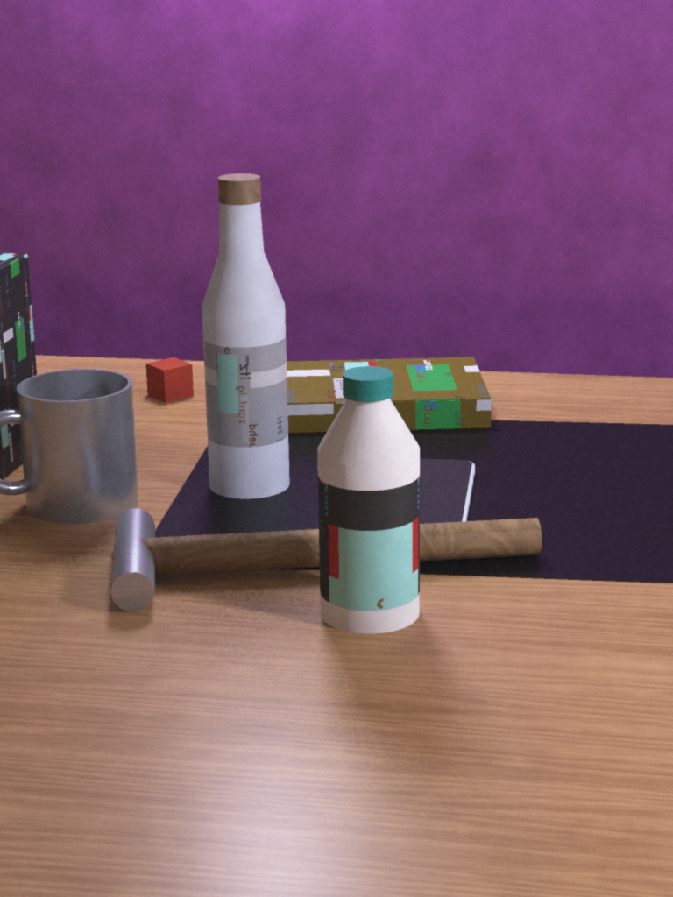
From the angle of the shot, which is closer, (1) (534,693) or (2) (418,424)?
(1) (534,693)

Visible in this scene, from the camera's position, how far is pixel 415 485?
3.206 feet

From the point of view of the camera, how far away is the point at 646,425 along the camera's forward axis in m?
1.354

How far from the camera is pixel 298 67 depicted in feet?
5.359

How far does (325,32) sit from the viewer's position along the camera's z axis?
1618 mm

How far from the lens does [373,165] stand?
65.03 inches

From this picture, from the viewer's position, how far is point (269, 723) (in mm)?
887

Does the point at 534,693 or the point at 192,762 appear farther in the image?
the point at 534,693

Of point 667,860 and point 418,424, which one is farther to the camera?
point 418,424

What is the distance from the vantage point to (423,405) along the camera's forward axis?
1346 mm

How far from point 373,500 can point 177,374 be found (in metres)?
0.509

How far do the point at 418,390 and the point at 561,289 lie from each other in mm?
347

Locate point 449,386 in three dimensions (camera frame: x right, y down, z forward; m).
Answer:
(0.095, -0.052, 1.379)

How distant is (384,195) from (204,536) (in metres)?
0.680

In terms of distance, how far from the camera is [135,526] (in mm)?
1088

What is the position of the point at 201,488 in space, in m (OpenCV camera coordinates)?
(-0.101, 0.030, 1.229)

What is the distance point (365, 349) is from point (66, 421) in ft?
2.036
